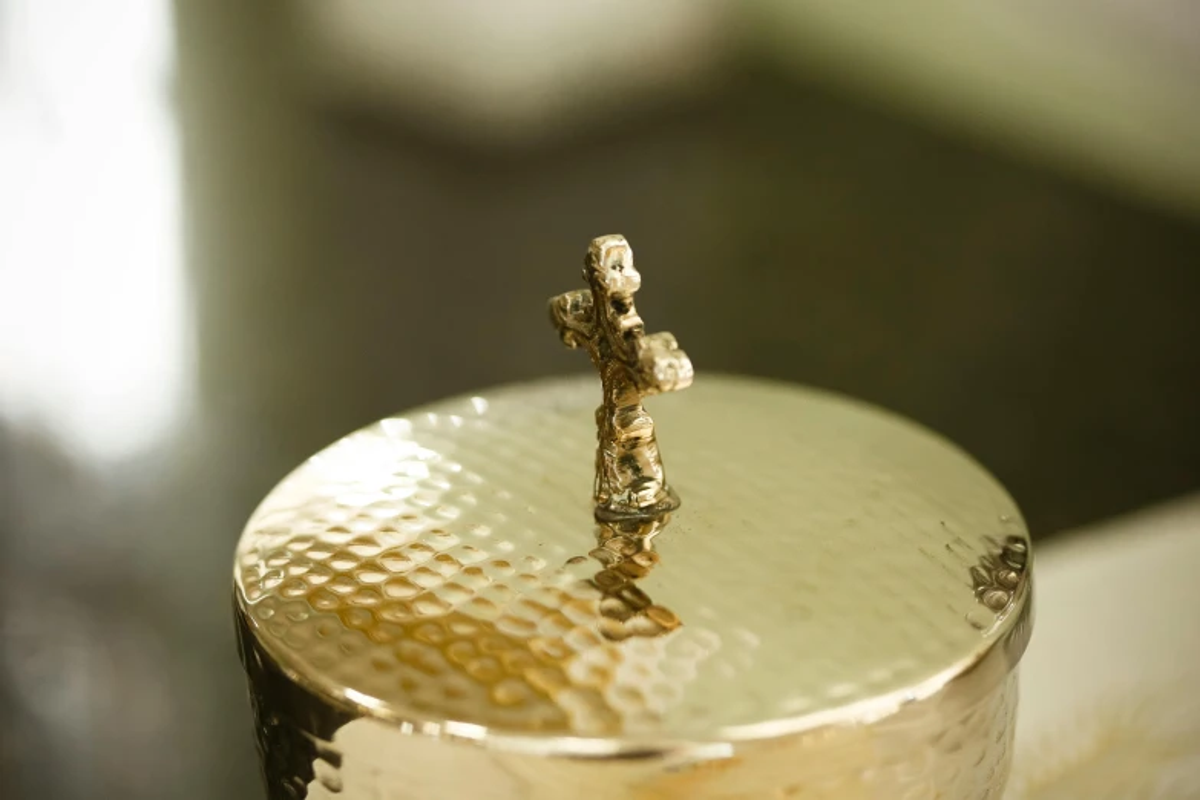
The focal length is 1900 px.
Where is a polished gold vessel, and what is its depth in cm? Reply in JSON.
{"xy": [633, 593], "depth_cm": 23.3}
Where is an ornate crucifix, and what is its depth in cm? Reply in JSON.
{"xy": [621, 380], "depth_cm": 24.6}
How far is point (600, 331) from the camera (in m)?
0.25
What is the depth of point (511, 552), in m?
0.24
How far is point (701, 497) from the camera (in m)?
0.26
